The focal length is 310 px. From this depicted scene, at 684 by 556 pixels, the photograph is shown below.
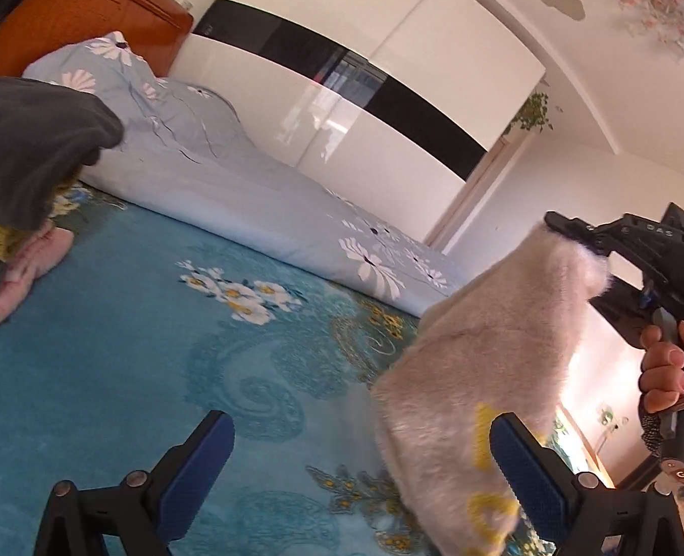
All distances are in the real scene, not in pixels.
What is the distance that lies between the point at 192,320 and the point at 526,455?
16.56 inches

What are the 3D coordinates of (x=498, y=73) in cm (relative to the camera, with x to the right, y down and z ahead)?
(106.2, -150.7, 164.2)

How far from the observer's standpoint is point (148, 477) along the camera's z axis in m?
0.058

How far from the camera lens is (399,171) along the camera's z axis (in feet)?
6.439

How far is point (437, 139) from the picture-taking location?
187.5 centimetres

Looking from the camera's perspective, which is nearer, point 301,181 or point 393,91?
point 301,181

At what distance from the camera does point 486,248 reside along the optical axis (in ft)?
10.527

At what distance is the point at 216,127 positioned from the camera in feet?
3.669

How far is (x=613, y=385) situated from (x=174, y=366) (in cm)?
237.4

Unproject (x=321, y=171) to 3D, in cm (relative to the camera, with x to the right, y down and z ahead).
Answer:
(-13.5, -68.1, 189.4)

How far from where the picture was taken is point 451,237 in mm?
3809

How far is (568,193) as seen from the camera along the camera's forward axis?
2.406 metres

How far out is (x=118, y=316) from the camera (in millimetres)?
319

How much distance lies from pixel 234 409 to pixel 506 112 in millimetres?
2410

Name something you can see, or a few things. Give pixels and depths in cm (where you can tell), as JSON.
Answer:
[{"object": "light blue flowered duvet", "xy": [263, 198], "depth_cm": 83.8}, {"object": "folded fluffy cream sweater", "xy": [485, 385]}, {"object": "teal floral blanket", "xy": [162, 360], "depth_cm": 31.0}]

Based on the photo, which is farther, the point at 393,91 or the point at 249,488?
the point at 393,91

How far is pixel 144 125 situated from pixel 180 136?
19.1 cm

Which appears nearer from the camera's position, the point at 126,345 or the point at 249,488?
the point at 249,488
